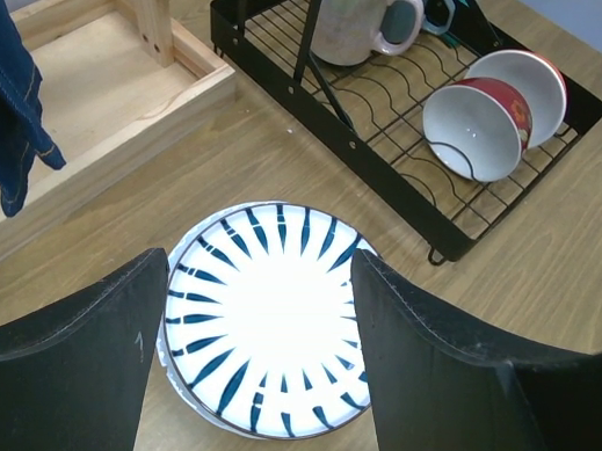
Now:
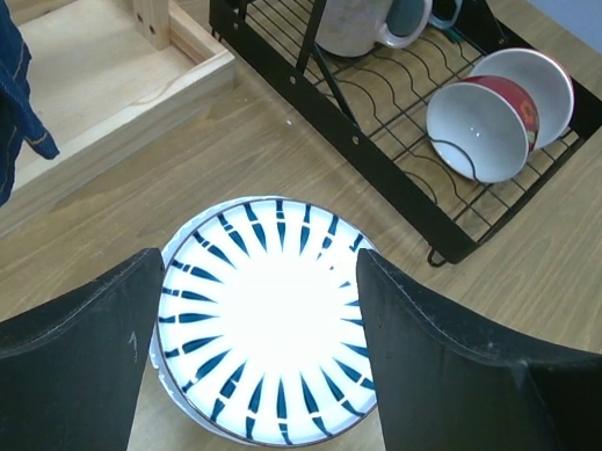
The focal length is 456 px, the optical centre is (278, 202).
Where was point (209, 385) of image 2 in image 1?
[214, 382]
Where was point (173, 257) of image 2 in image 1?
[179, 262]
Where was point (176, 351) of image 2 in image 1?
[182, 351]
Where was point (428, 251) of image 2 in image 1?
[428, 250]
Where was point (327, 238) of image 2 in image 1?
[327, 239]
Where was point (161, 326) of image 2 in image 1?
[168, 326]
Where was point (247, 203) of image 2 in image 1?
[249, 208]
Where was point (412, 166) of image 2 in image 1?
[411, 168]
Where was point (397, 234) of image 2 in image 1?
[397, 235]
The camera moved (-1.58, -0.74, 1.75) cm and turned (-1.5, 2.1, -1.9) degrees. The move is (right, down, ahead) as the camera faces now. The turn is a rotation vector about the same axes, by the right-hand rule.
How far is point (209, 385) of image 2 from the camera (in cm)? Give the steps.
Same point in image 1: (214, 382)
Lens distortion: small
Corrected for the turn = (214, 382) rotated by (1.5, -2.1, 1.9) degrees = (192, 367)
Parallax in y = 367 - 385 = -18 px
Pixels from centre = 367 - 202 = 165 px
Depth = (focal length × move down - pixels from centre × move ahead) / parallax = (456 × (-0.74) - 165 × 1.75) / (-18) = (-337.44 - 288.75) / (-18) = -626.19 / (-18) = 34.8 cm
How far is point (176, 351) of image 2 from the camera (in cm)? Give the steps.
Same point in image 1: (182, 351)
Lens distortion: small
Corrected for the turn = (182, 351) rotated by (1.5, -2.1, 1.9) degrees = (161, 336)
Parallax in x = 161 - 176 = -15 px
Pixels from centre = 161 - 278 = -117 px
Depth = (focal length × move right - pixels from centre × move ahead) / parallax = (456 × (-1.58) - (-117) × 1.75) / (-15) = (-720.48 - (-204.75)) / (-15) = -515.73 / (-15) = 34.4 cm
